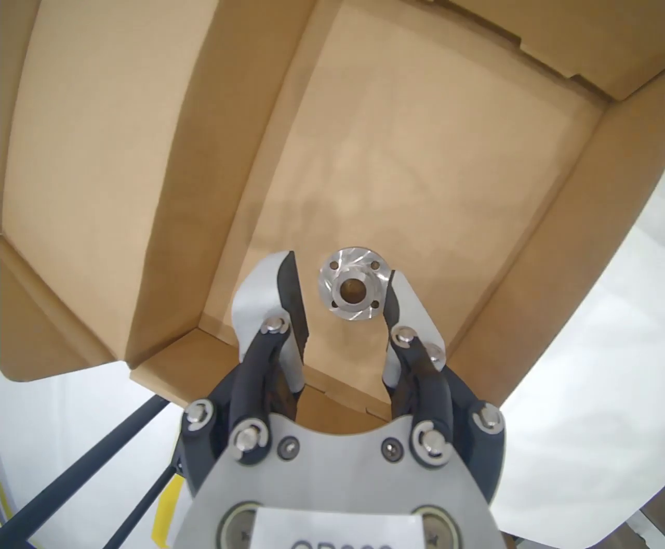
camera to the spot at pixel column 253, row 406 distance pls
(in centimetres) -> 7 centimetres from the camera.
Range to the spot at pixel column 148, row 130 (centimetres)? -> 12 centimetres, roughly.
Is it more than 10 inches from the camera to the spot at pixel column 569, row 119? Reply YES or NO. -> NO.
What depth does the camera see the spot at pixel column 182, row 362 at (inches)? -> It's about 7 inches away.
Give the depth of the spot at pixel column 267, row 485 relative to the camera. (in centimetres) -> Estimated at 5 centimetres.
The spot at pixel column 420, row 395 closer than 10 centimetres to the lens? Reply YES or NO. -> YES.
